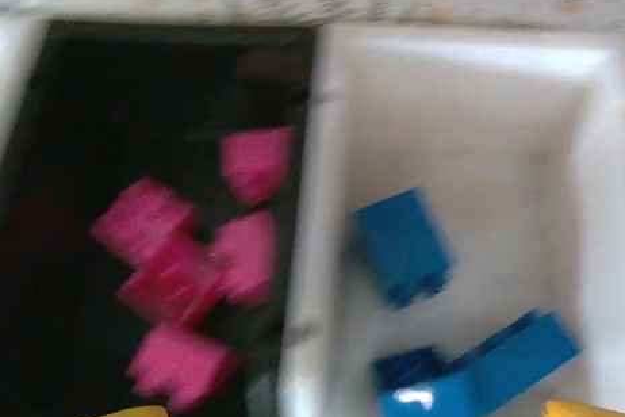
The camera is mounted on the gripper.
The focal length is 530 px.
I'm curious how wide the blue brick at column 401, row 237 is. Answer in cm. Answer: 3.2 cm.
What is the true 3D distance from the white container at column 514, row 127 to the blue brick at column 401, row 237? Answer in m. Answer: 0.081 m.
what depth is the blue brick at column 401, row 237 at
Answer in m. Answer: 0.225 m.
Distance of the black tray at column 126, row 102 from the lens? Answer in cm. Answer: 25.5 cm.
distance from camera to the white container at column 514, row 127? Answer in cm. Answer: 25.1 cm.
